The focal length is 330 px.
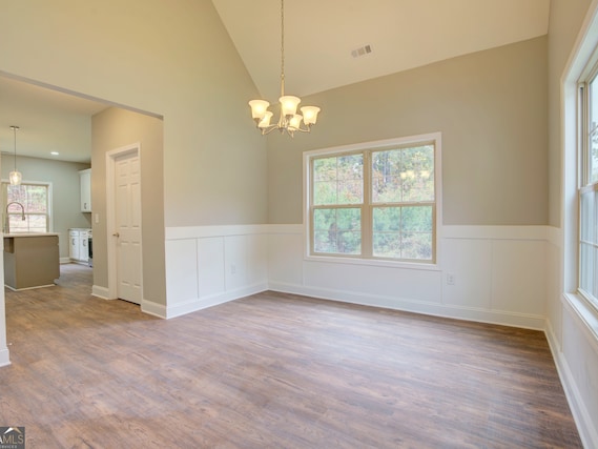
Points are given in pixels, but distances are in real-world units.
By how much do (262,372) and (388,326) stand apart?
5.31 feet

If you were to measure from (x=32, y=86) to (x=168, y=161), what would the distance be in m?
1.99

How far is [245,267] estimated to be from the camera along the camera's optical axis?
4.97m

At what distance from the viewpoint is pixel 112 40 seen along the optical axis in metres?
3.28

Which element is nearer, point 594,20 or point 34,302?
point 594,20

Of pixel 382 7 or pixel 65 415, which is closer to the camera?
pixel 65 415

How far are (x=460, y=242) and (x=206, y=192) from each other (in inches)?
126

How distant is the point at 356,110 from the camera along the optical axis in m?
4.39

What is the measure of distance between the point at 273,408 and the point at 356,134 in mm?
3471

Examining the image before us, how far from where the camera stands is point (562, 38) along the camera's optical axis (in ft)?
8.23

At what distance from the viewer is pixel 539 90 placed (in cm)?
329

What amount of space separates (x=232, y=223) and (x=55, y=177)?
6.87 metres

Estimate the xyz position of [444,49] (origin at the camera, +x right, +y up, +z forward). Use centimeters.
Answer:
(165, 198, 373)

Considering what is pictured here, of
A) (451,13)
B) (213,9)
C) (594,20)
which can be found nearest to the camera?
(594,20)

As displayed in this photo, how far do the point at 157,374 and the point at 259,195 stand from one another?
3173 millimetres

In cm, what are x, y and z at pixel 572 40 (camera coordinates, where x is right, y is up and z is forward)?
(180, 121, 217)

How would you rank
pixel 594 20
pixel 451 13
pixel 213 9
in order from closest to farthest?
pixel 594 20 < pixel 451 13 < pixel 213 9

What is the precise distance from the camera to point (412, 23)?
3646 mm

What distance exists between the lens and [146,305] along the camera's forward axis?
13.4 feet

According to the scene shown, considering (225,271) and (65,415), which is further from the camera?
(225,271)

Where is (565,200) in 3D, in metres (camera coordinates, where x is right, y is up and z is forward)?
(1.97, 0.18, 2.44)

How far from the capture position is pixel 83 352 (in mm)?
2872

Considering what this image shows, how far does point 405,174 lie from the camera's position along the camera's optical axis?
4.15 m
